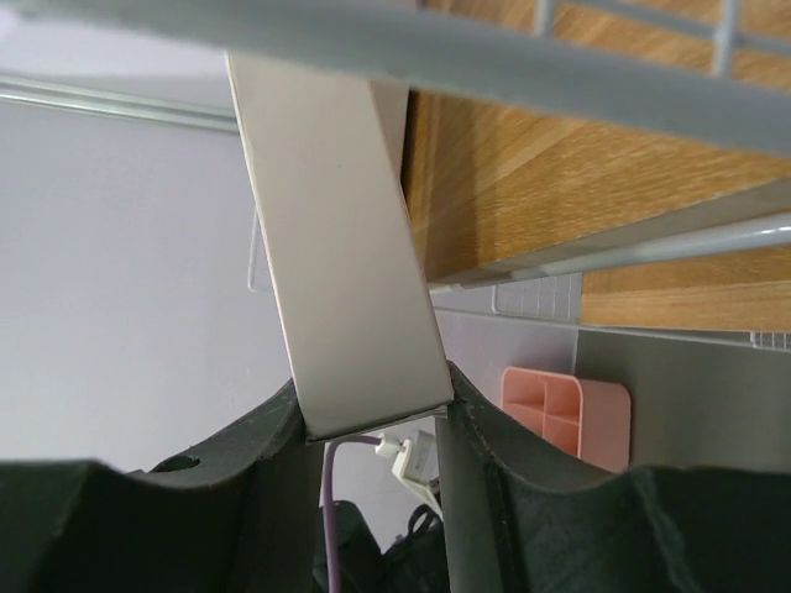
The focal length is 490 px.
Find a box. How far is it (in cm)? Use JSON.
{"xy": [340, 260], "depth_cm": 10.8}
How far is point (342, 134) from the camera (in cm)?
11.3
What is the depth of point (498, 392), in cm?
83.7
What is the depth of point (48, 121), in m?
0.67
